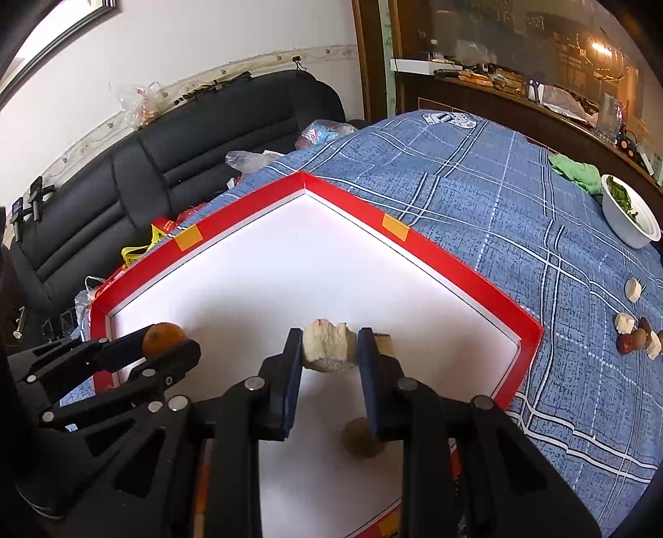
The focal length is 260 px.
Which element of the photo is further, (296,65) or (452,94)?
(296,65)

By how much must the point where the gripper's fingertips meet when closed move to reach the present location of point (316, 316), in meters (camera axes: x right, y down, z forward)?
(-0.009, -0.008, 0.038)

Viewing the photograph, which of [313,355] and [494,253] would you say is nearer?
[313,355]

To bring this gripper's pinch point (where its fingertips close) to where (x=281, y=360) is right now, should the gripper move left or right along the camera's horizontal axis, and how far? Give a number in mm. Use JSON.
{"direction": "left", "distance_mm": 18}

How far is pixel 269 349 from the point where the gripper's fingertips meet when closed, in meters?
0.05

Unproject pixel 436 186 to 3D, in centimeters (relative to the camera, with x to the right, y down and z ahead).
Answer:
(11.7, -9.4, 25.0)

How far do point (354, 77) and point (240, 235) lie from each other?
1456 millimetres

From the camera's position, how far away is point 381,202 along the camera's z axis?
0.26 m

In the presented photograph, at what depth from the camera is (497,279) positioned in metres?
0.17

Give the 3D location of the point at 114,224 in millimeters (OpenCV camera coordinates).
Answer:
(-832, -188, 721)

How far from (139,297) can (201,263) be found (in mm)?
74

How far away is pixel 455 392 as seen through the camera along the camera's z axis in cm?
12.3

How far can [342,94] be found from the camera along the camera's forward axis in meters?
1.18

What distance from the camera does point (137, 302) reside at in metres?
0.19

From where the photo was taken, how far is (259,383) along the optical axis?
76 mm

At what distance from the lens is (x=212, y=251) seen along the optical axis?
221 millimetres

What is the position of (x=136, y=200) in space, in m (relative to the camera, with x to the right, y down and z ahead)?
(-0.727, -0.276, 0.738)

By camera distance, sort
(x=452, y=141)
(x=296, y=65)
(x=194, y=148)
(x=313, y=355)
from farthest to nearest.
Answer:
(x=296, y=65), (x=194, y=148), (x=452, y=141), (x=313, y=355)

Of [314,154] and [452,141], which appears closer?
[314,154]

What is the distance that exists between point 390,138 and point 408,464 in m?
0.41

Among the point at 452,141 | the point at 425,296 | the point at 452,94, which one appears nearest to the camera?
the point at 425,296

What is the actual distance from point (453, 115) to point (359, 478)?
0.62 meters

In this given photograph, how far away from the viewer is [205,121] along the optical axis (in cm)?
78.8

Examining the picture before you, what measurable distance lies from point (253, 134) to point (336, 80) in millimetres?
649

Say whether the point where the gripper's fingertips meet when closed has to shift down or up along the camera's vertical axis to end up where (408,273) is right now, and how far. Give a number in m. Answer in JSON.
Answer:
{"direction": "up", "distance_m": 0.036}

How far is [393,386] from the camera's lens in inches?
2.97

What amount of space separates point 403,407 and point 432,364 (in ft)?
0.26
